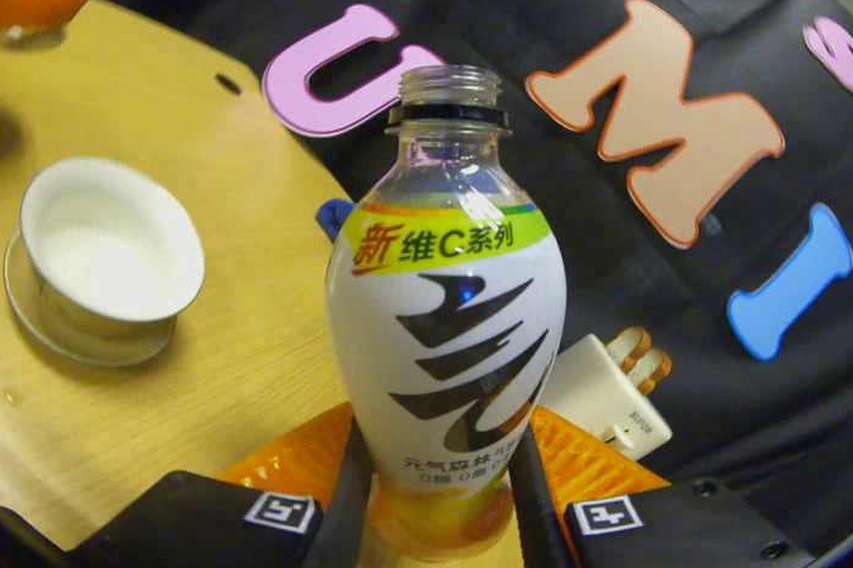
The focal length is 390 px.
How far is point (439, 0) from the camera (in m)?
0.658
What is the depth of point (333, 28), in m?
0.682
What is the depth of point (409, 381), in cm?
7.9
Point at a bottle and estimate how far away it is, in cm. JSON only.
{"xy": [445, 284], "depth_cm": 7.6}
